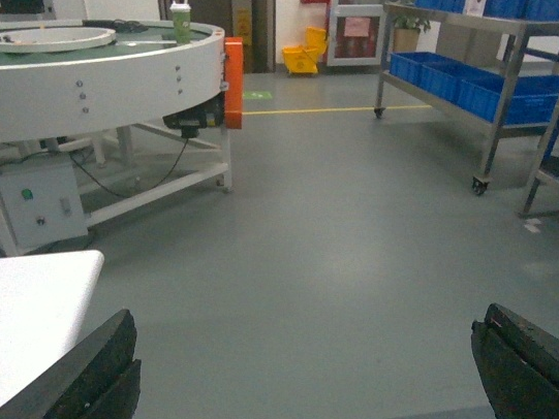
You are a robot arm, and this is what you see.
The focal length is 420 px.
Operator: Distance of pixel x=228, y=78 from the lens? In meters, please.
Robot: 2.032 meters
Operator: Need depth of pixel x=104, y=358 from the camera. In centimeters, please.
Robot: 8.1 centimeters
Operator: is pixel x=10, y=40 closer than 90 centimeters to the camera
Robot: no
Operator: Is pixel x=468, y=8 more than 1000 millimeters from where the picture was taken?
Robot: yes
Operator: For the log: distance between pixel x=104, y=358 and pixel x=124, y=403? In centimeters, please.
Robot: 1.7 centimeters
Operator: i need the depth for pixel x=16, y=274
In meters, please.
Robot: 0.527 meters
